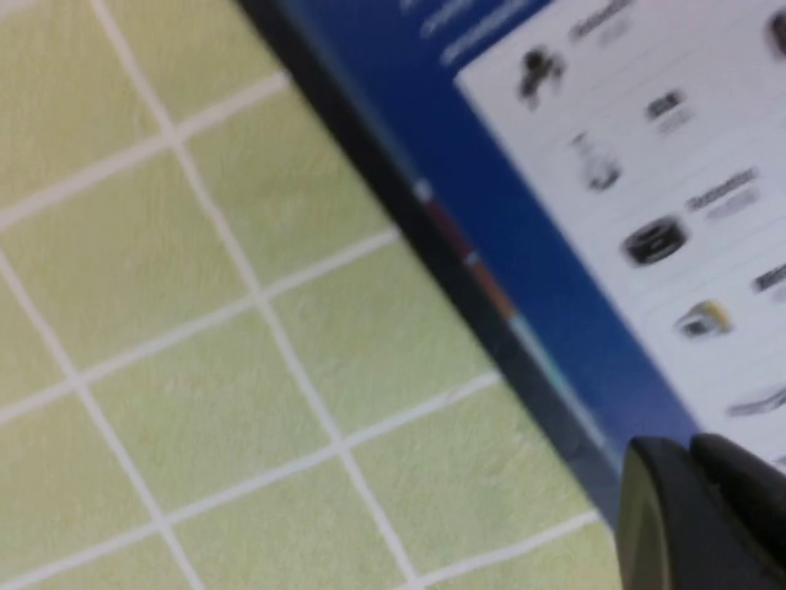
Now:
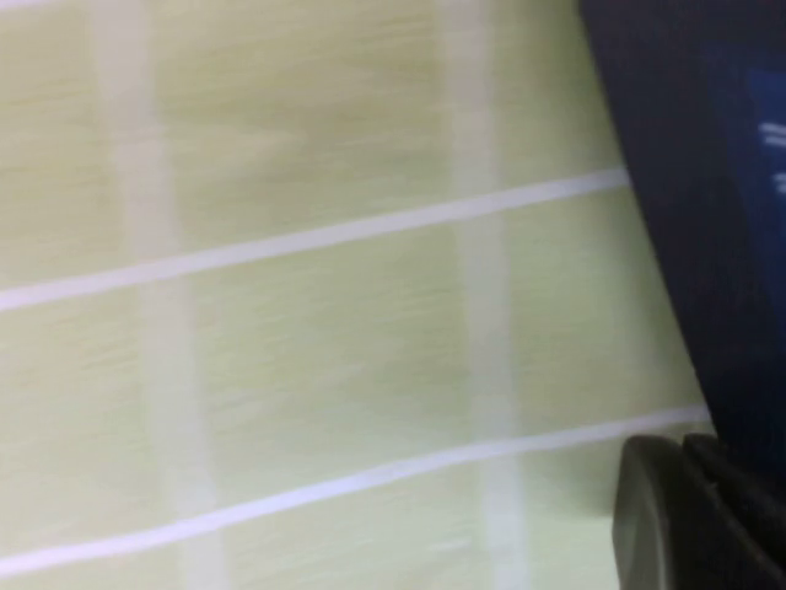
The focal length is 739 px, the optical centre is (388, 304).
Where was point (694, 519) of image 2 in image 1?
on the gripper
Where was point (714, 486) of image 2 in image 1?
on the gripper
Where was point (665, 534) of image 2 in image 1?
on the gripper
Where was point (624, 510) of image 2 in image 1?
on the gripper
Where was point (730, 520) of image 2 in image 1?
on the gripper
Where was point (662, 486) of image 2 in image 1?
on the gripper
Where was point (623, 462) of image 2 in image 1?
on the gripper
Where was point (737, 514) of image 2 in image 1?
on the gripper
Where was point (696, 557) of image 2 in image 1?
on the gripper
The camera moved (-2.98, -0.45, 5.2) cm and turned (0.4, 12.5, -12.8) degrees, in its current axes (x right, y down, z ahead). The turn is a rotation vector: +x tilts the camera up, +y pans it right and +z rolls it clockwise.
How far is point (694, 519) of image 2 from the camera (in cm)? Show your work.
In image 1: it moves with the camera, so can't triangulate
Depth by eye ~ 8.5 cm
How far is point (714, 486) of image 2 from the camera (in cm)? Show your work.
In image 1: it moves with the camera, so can't triangulate
Depth by eye ~ 9.5 cm
